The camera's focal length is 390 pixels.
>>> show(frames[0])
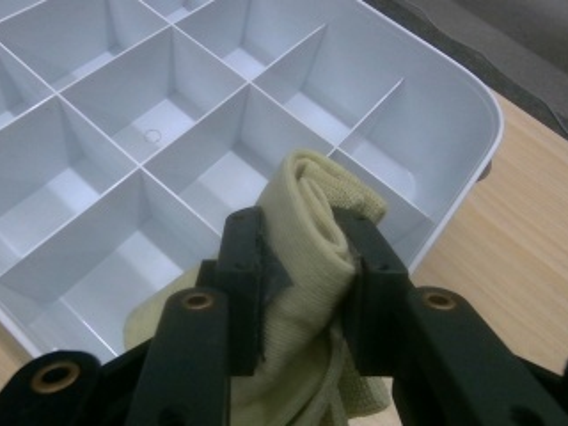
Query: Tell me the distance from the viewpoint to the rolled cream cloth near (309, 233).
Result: 8.3 cm
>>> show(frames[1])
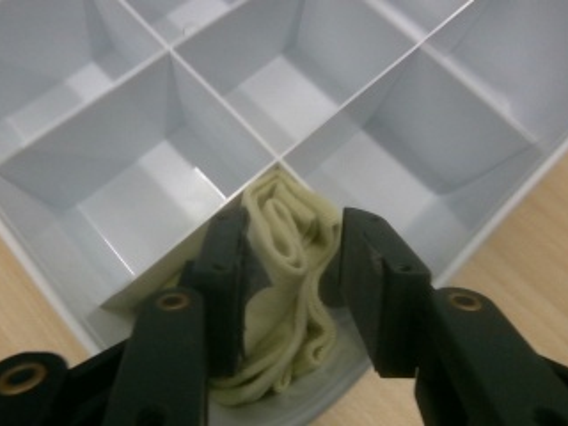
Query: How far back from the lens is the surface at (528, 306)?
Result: 19.0 cm
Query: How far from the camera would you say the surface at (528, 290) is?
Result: 19.2 cm
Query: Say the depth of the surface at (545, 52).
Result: 19.6 cm
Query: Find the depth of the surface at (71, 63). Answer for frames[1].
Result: 18.7 cm
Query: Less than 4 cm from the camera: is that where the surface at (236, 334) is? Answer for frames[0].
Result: nope
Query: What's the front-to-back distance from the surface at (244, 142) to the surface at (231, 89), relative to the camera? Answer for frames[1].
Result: 4.7 cm
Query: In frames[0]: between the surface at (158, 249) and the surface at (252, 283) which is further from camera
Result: the surface at (158, 249)
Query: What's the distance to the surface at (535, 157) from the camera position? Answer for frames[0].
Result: 31.0 cm
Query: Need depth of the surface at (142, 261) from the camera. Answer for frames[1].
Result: 17.2 cm
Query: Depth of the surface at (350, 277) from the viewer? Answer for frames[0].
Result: 8.0 cm
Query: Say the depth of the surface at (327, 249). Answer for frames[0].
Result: 8.1 cm
